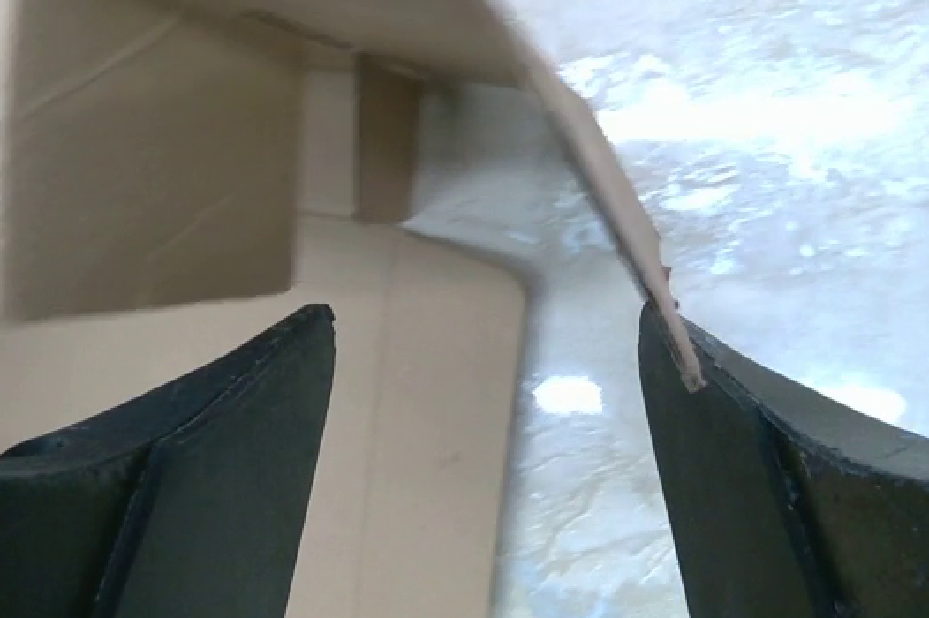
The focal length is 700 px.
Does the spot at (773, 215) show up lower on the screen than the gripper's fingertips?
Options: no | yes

no

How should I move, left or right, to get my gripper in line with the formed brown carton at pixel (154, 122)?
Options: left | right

left

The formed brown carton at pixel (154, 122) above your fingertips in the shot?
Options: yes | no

yes

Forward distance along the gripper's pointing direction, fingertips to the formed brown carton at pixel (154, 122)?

1.0 centimetres

